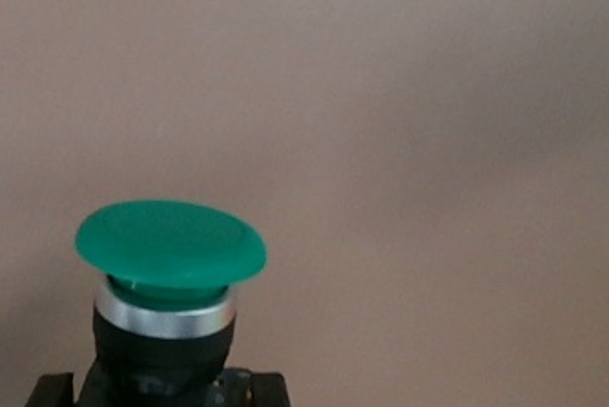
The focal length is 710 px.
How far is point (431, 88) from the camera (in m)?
0.306
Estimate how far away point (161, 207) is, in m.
0.161
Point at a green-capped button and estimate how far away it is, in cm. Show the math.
Location: (172, 254)
Endpoints: (82, 255), (265, 255)
Span in pixels = 265 - 82 = 183 px
Actual span ≈ 3.6 cm
Depth = focal length · actual span / span in pixels = 710 · 3.6 / 183 = 14.0 cm
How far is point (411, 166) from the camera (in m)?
0.311
